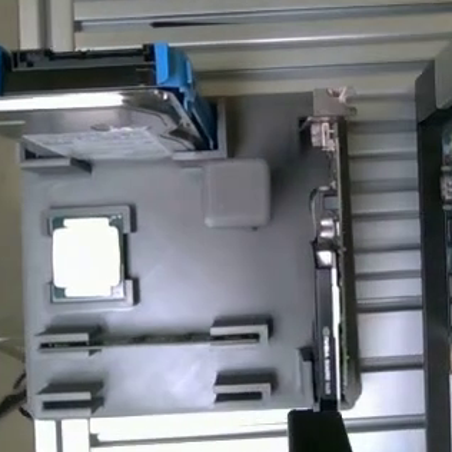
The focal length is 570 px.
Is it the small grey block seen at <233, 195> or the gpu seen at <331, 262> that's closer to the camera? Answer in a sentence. Looking at the small grey block seen at <233, 195> and the gpu seen at <331, 262>, what sits nearer the lens is the small grey block.
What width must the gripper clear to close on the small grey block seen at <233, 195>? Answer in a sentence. To fit around the small grey block seen at <233, 195>, the fingers should spread 0.028 m.
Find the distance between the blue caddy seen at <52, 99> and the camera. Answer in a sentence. Measured from the camera, the blue caddy seen at <52, 99> is 0.227 m away.
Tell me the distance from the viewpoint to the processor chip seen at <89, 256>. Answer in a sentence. Relative to the camera, the processor chip seen at <89, 256> sits at a depth of 0.357 m.
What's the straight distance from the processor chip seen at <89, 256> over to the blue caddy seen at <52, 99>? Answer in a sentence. The 3D distance between the processor chip seen at <89, 256> and the blue caddy seen at <52, 99> comes to 0.151 m.
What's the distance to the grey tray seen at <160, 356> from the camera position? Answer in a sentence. In this image, the depth of the grey tray seen at <160, 356> is roughly 0.369 m.
